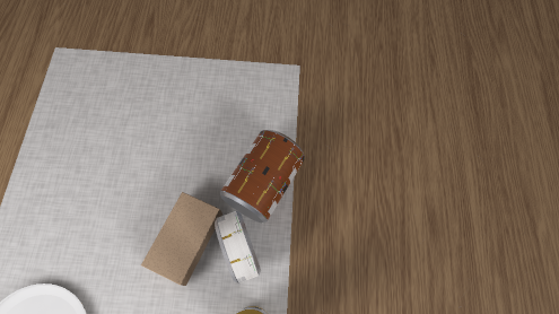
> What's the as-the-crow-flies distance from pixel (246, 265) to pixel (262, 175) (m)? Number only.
0.111
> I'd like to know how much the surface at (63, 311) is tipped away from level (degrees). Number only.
0
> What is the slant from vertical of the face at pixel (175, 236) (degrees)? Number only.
90
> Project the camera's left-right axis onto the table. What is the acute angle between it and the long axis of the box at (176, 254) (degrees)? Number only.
66
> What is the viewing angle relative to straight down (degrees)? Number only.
21
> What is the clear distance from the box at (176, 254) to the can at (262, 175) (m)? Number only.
0.014
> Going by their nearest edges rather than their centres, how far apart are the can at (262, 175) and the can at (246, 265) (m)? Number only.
0.006
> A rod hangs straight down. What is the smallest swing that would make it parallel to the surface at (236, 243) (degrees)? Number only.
87
